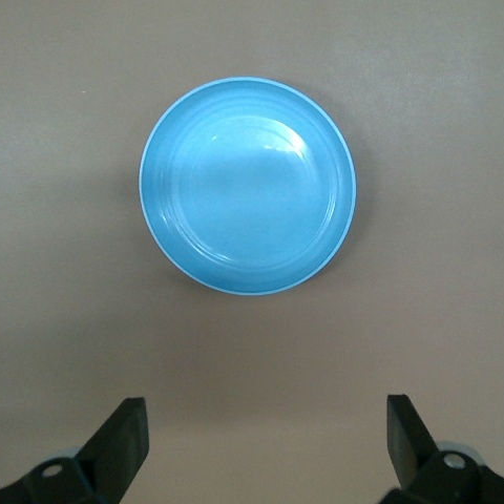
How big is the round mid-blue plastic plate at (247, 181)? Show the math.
Physical size ≈ 19.6 cm
Opposite edges: (247, 78), (247, 294)
Size in pixels = 294 − 78 = 216 px
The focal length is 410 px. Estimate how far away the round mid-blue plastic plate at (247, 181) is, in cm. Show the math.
Distance = focal length × physical size ÷ size in pixels = 410 × 19.6 ÷ 216 = 37.2 cm
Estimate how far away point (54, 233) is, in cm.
41.2
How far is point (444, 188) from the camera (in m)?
0.384
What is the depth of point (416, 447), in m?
0.114
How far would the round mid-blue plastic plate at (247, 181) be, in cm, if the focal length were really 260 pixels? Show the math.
Distance = focal length × physical size ÷ size in pixels = 260 × 19.6 ÷ 216 = 23.6 cm
